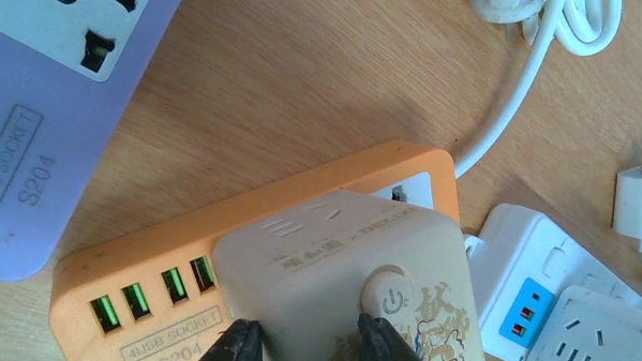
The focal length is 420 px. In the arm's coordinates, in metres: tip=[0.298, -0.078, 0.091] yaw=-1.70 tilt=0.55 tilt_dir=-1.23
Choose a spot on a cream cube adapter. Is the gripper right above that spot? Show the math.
Cream cube adapter: at (332, 272)
Going straight down, the gripper lands at: (310, 342)
Gap right in the image ≈ 0.005 m
Gap up in the image ≈ 0.017 m
Image right, in the arm's axes = (cos(yaw), sin(yaw)) = (cos(-1.70), sin(-1.70)) = (-0.129, -0.992)
Image up, in the arm's axes = (-sin(yaw), cos(yaw)) = (0.992, -0.129)
Move = gap right * image right + gap up * image up = 0.005 * (-0.129, -0.992) + 0.017 * (0.992, -0.129) = (0.016, -0.007) m
Goal = tip + move = (0.298, -0.078) + (0.016, -0.007) = (0.314, -0.085) m
Distance to move = sqrt(0.016^2 + (-0.007)^2) = 0.017 m
Lined up (within 0.02 m)? 0.017 < 0.02, so yes
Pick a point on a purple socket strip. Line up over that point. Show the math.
Purple socket strip: at (54, 78)
Going straight down, the gripper lands at: (310, 342)
Gap right in the image ≈ -0.047 m
Gap up in the image ≈ 0.059 m
Image right, in the arm's axes = (cos(yaw), sin(yaw)) = (cos(-1.70), sin(-1.70)) = (-0.129, -0.992)
Image up, in the arm's axes = (-sin(yaw), cos(yaw)) = (0.992, -0.129)
Move = gap right * image right + gap up * image up = -0.047 * (-0.129, -0.992) + 0.059 * (0.992, -0.129) = (0.065, 0.039) m
Goal = tip + move = (0.298, -0.078) + (0.065, 0.039) = (0.363, -0.039) m
Distance to move = sqrt(0.065^2 + 0.039^2) = 0.076 m
Lined up already (within 0.02 m)? 0.076 >= 0.02, so no
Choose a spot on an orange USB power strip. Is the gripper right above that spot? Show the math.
Orange USB power strip: at (129, 320)
Going straight down, the gripper lands at: (310, 342)
Gap right in the image ≈ -0.035 m
Gap up in the image ≈ -0.014 m (measured in the arm's xy plane; from this camera angle, the point appears above the landing spot)
Image right, in the arm's axes = (cos(yaw), sin(yaw)) = (cos(-1.70), sin(-1.70)) = (-0.129, -0.992)
Image up, in the arm's axes = (-sin(yaw), cos(yaw)) = (0.992, -0.129)
Move = gap right * image right + gap up * image up = -0.035 * (-0.129, -0.992) + (-0.014) * (0.992, -0.129) = (-0.009, 0.037) m
Goal = tip + move = (0.298, -0.078) + (-0.009, 0.037) = (0.289, -0.041) m
Distance to move = sqrt((-0.009)^2 + 0.037^2) = 0.038 m
Lined up (within 0.02 m)? 0.038 >= 0.02, so no
